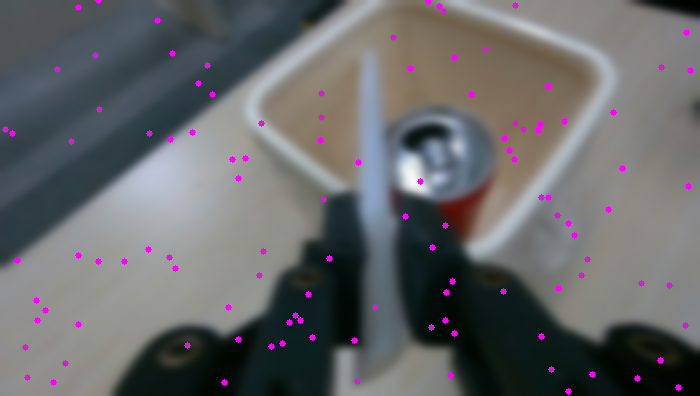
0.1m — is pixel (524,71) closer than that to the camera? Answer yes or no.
no
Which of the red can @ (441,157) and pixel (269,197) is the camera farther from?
pixel (269,197)
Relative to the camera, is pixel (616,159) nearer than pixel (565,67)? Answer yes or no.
no
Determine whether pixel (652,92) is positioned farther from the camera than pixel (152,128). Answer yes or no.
no
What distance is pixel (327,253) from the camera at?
approximately 0.077m
